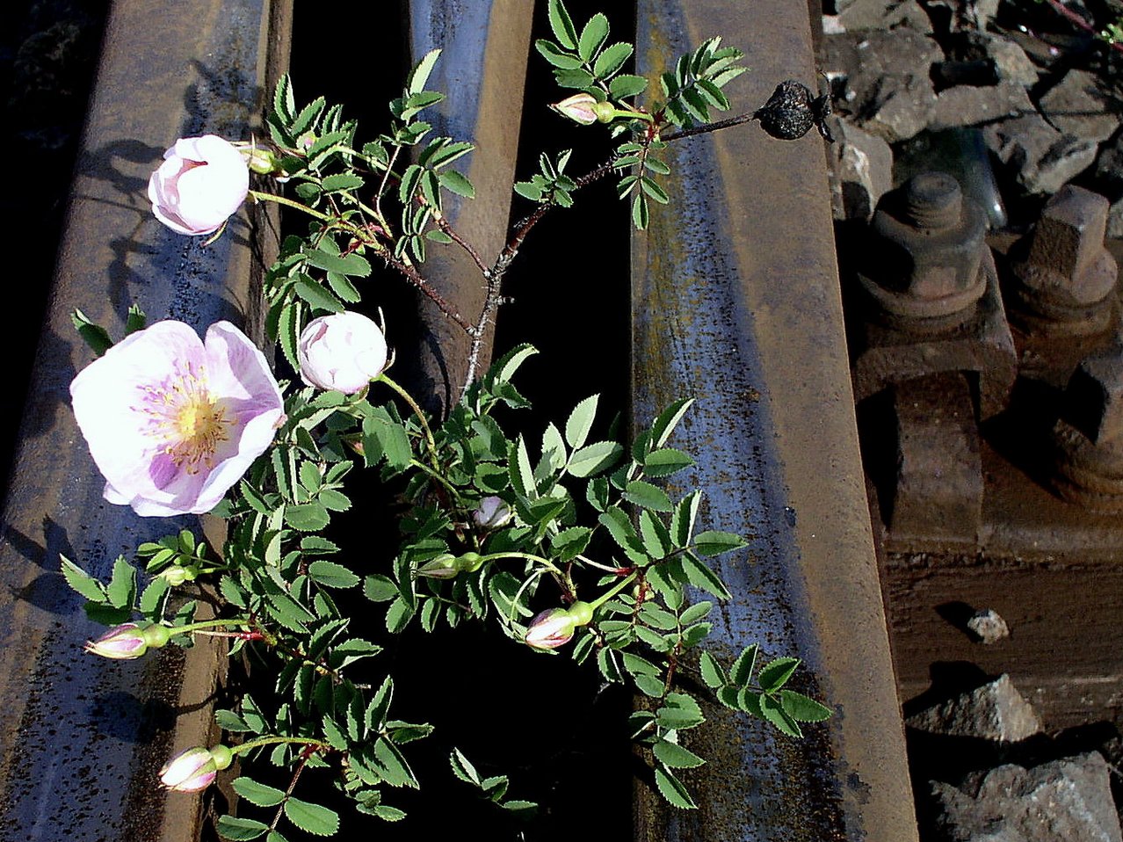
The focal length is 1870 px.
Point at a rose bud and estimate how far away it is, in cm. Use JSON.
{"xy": [199, 185], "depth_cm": 47.5}
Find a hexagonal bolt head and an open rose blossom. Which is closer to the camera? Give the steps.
Hexagonal bolt head: pixel (925, 250), depth: about 65.2 cm
Open rose blossom: pixel (176, 415), depth: about 46.2 cm
Depths: 46.2 < 65.2
Closer to the camera: open rose blossom
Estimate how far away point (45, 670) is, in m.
0.48
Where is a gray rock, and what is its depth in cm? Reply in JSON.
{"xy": [1059, 818], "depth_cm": 61.2}
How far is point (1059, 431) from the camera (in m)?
0.66
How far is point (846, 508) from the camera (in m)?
0.51
